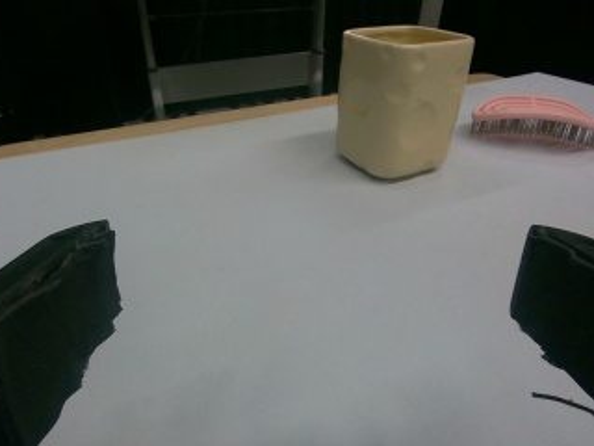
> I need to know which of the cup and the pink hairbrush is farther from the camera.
pink hairbrush
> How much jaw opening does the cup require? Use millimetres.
100
